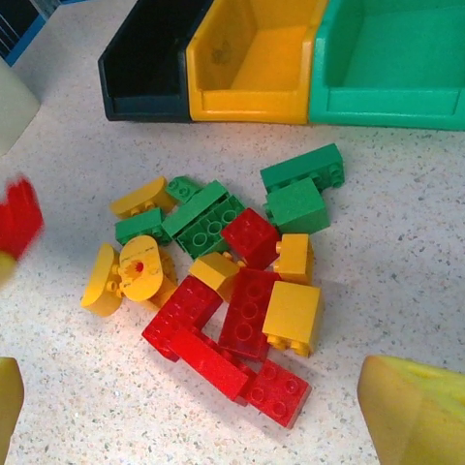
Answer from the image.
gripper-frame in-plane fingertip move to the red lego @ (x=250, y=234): 1.9 inches right, 2.2 inches down
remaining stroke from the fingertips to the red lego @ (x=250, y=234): 7.6 inches
